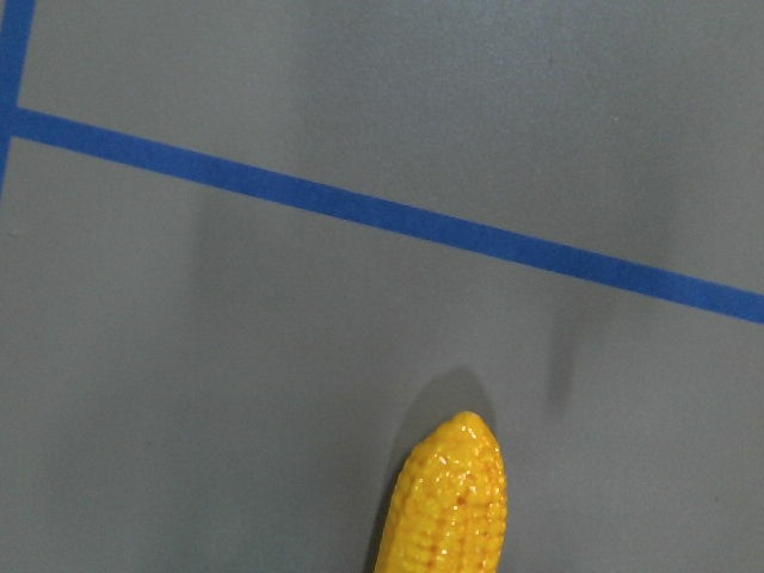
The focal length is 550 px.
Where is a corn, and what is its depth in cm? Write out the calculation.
Location: (447, 513)
Edge pixels: (393, 492), (505, 492)
Size in the image = 505 - 393 = 112 px
Real size ≈ 3.7 cm
Depth = focal length × real size / size in the image = 550 × 3.7 / 112 = 18.2 cm
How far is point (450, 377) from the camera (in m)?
0.20
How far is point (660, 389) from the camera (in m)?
0.20
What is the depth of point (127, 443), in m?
0.20
